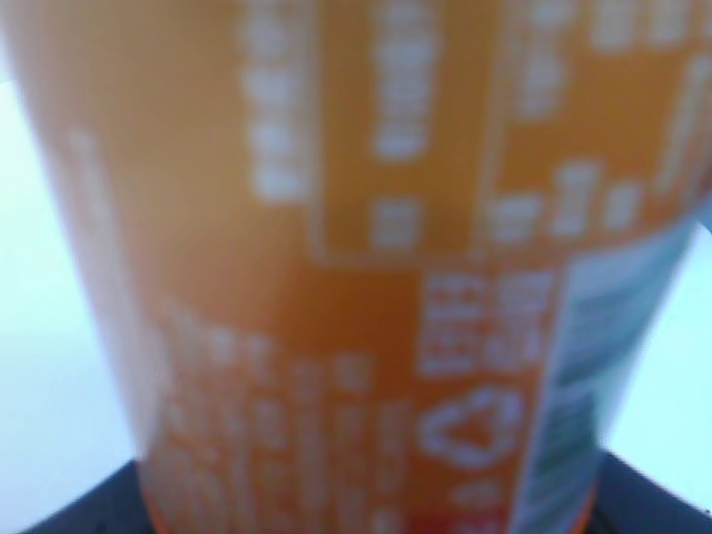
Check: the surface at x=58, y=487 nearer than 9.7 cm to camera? No
